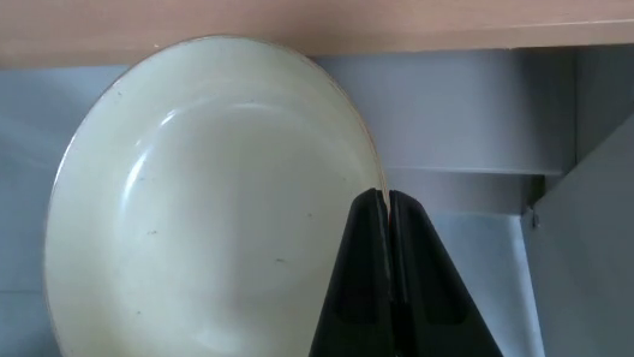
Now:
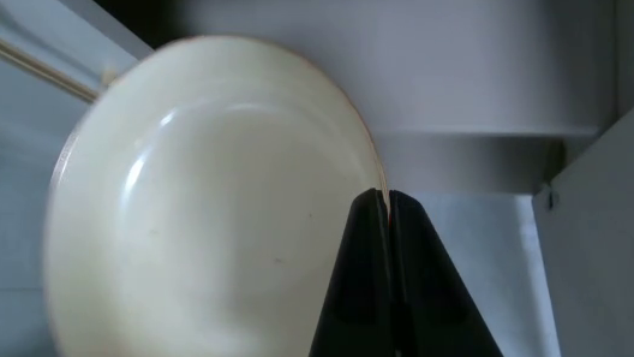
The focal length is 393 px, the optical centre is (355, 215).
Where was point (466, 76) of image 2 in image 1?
[463, 128]
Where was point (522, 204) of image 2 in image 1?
[512, 223]
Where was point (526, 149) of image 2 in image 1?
[514, 177]
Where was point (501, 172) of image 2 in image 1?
[493, 195]
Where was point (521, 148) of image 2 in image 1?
[510, 175]
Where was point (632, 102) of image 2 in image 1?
[584, 153]
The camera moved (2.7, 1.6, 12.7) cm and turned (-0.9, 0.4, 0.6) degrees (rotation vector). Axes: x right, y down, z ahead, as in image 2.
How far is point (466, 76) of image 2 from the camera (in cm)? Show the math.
Same point in image 1: (463, 128)
Lens distortion: small
With the camera's turn undone = (463, 128) rotated by (0.9, -0.4, -0.6) degrees = (459, 121)
Disparity in y = 121 - 76 = 45 px
Pixels from centre = 121 - 215 = -94 px
Depth = (focal length * move down - pixels from centre * move ahead) / disparity = (393 * 1.6 - (-94) * 12.7) / 45 = (628.8 - (-1193.8)) / 45 = 1822.6 / 45 = 40.5 cm
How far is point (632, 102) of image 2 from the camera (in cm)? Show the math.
Same point in image 1: (584, 153)
Lens distortion: small
With the camera's turn undone = (584, 153) rotated by (0.9, -0.4, -0.6) degrees = (580, 145)
Disparity in x = 580 - 632 = -52 px
Pixels from centre = 580 - 355 = 225 px
Depth = (focal length * move right - pixels from centre * move ahead) / disparity = (393 * 2.7 - 225 * 12.7) / (-52) = (1061.1 - 2857.5) / (-52) = -1796.4 / (-52) = 34.5 cm
